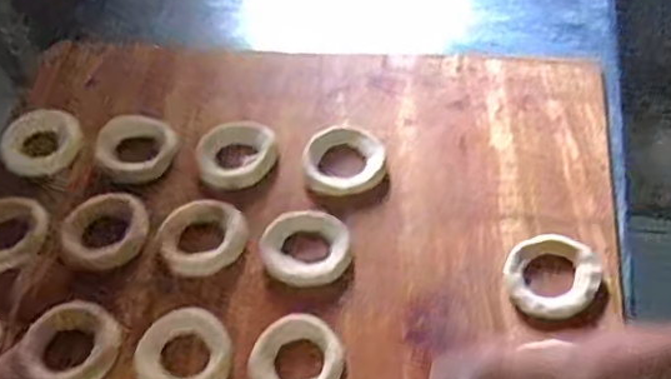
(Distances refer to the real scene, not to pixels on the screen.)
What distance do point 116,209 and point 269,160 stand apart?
0.147 meters

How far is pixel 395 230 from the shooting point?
630 mm

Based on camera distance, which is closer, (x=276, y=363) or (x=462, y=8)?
(x=276, y=363)

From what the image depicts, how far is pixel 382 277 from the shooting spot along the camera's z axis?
0.602 metres

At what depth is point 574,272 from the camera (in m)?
0.577

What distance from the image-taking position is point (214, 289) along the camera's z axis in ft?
2.028

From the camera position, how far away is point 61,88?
2.510 ft

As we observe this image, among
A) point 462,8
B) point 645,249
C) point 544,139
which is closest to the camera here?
point 645,249

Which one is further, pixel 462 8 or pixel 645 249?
pixel 462 8

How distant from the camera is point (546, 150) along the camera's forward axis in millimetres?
677

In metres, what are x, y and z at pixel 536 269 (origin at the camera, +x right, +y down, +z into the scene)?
(0.173, 0.068, 0.583)

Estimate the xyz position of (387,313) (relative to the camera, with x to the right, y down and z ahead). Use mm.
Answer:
(44, 104, 580)

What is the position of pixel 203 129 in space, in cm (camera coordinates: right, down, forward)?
(-13.1, -5.9, 73.6)

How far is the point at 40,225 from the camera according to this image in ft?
2.237

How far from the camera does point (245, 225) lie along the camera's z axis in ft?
2.099

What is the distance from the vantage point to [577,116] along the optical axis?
2.313 feet

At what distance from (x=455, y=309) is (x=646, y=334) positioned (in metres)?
0.180

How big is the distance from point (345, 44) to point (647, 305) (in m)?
0.525

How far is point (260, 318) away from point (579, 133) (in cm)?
36.2

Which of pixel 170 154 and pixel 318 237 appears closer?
pixel 318 237

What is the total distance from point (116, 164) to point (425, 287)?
343 mm

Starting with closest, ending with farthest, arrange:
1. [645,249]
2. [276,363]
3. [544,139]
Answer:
[276,363], [645,249], [544,139]

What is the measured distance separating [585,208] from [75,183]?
49.3cm
